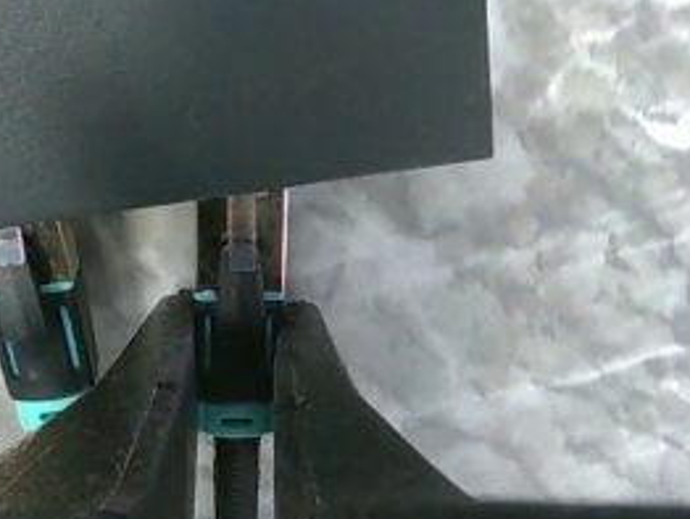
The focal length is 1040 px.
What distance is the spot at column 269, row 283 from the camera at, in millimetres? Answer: 135 millimetres, roughly.
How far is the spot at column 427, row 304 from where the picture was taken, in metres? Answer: 0.155 metres.
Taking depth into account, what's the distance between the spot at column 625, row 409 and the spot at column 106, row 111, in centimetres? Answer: I'd say 9.8 centimetres.
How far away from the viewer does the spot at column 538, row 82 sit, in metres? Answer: Roughly 0.142 metres.
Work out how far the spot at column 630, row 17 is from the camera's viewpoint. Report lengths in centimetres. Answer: Estimated at 13.9 centimetres.
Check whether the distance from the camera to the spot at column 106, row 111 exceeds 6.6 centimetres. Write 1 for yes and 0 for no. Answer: 1
